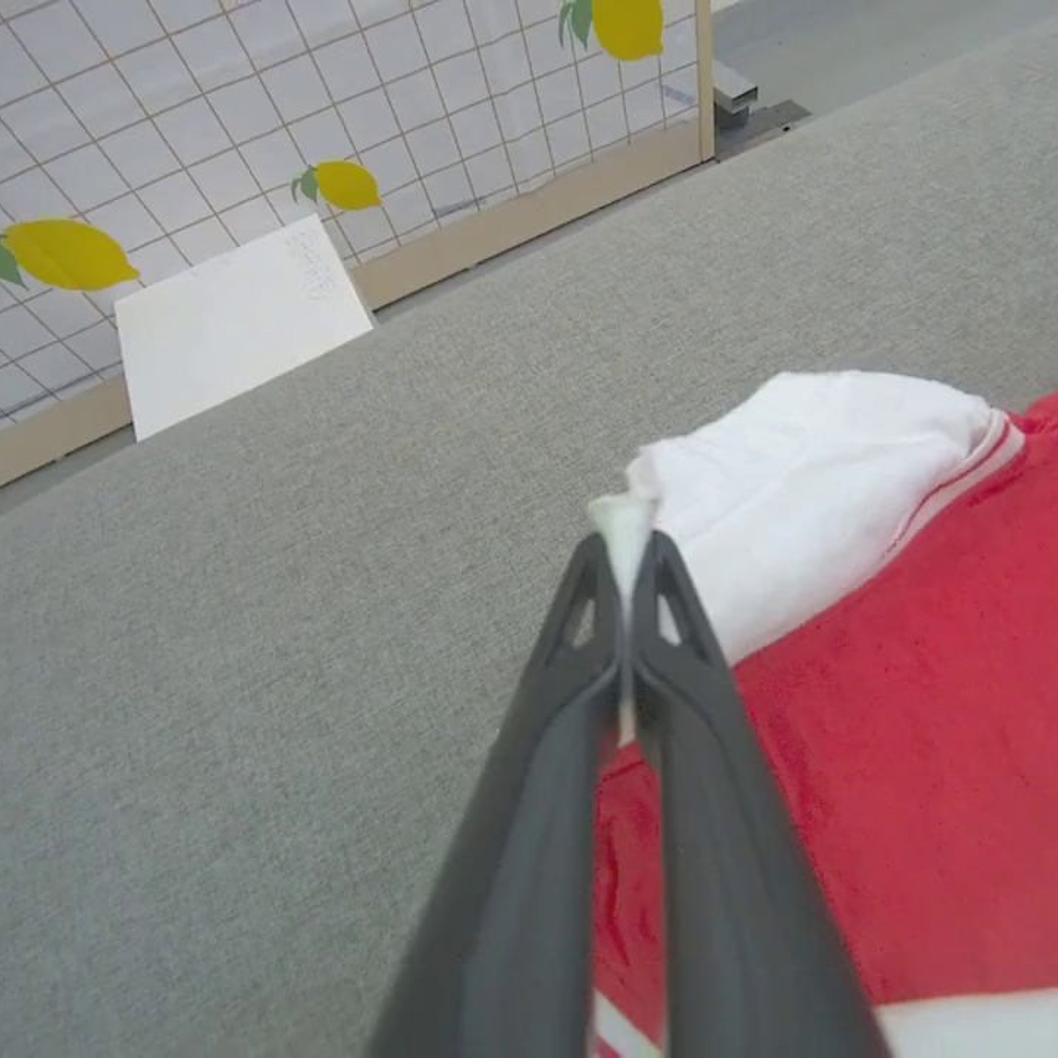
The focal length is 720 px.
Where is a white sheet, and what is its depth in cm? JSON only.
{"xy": [243, 316], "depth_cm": 67.7}
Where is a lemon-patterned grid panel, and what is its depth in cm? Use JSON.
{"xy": [28, 191], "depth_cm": 60.5}
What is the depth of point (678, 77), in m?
0.821
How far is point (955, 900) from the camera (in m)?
0.167
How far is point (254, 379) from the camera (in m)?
0.624
